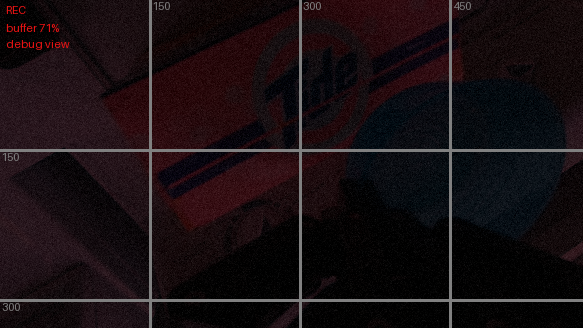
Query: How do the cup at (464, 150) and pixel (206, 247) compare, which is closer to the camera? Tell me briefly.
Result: The cup at (464, 150) is closer.
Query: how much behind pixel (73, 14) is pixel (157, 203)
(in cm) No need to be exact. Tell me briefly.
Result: Around 11 cm deeper.
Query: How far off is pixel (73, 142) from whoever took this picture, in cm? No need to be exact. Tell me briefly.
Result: Depth: 38 cm.
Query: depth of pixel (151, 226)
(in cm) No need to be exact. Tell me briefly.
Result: Pixel (151, 226) sits about 45 cm away.
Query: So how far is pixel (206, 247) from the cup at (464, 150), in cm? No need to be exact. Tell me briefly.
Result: About 31 cm.
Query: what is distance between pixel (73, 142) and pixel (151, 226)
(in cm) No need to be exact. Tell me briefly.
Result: The distance is about 14 cm.
